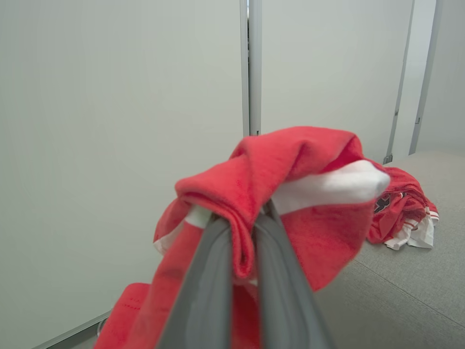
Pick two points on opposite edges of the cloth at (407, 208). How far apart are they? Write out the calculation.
Real size ~ 13.6 cm
Edges: (398, 249), (414, 178)
Size in pixels = sqrt((414 - 398)**2 + (249 - 178)**2) = 73 px
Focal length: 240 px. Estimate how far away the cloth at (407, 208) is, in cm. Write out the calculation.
Depth = focal length * real size / size in pixels = 240 * 13.6 / 73 = 44.7 cm
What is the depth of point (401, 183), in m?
0.44
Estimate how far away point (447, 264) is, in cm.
40.1
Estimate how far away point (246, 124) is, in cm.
79.1
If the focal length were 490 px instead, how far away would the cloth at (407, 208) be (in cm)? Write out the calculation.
Depth = focal length * real size / size in pixels = 490 * 13.6 / 73 = 91.3 cm
